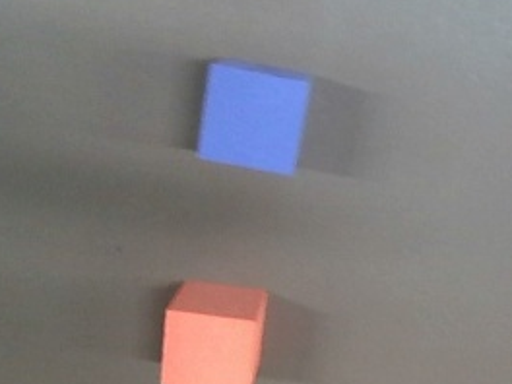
**Question:** The blue block @ (253,117) needs to end up where the orange block @ (214,320) is; how far left/right, up/down and forward/back should it go by the camera's axes? No need to be exact.
**Answer:** Left: 3 centimetres, down: 13 centimetres and forward: 5 centimetres.

**Question:** Hey, quick question: would the blue block @ (253,117) be narrow enough for the gripper if the fingers open to 2.7 centimetres? Reply YES or NO.
**Answer:** NO.

